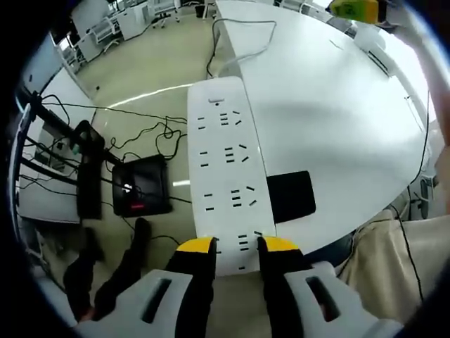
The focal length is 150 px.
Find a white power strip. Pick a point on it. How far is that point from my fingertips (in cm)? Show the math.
Where the fingertips would meet: at (232, 225), depth ≈ 12.4 cm
White power strip: at (232, 207), depth ≈ 13.1 cm
Ahead = object depth − fingertip depth = 13.1 − 12.4 = 0.7 cm
Right of the fingertips ≈ 0.0 cm
Down from the fingertips ≈ -1.6 cm
Total distance = √(ahead² + right² + down²) = √(0.7² + 0.0² + (-1.6)²) = 1.7 cm
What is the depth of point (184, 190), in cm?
87.1
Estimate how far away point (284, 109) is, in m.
0.183
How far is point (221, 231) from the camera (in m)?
0.125
